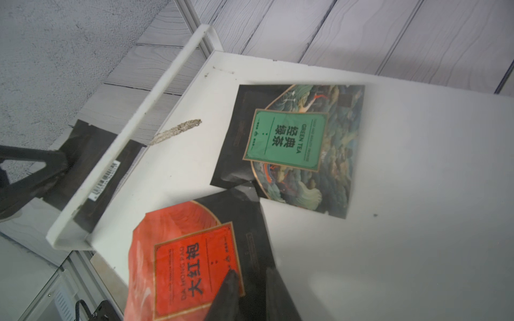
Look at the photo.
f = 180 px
Is the gripper lined up with the red-orange tea bag at x=178, y=267 to within 2.7 centimetres? No.
is the green-label tea bag at x=289, y=144 on the gripper's right side Yes.
Homework: in the wrist camera image, how far above or below the gripper axis is the green-label tea bag at x=289, y=144, in centimetres? For the arm to point straight at the green-label tea bag at x=289, y=144, its up/down shift in the gripper's own frame is 4.8 centimetres up.
Checking: how far is the green-label tea bag at x=289, y=144 from my camera right now, in centimetres? From the viewpoint of this photo, the green-label tea bag at x=289, y=144 is 12.2 centimetres away.
